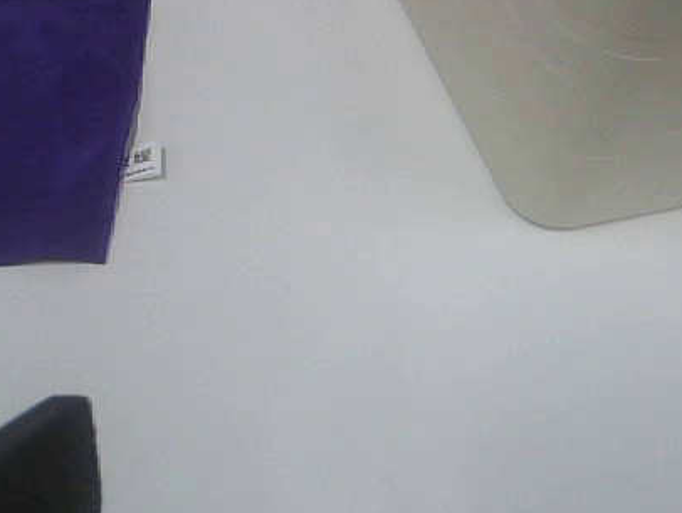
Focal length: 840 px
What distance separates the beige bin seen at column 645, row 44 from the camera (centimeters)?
about 33.4 centimeters

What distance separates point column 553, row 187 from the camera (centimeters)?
about 42.0 centimeters

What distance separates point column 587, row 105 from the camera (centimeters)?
about 36.6 centimeters

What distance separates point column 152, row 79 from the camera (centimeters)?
about 51.0 centimeters

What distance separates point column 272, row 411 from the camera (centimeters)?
about 37.5 centimeters

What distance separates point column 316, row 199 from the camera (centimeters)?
about 45.9 centimeters

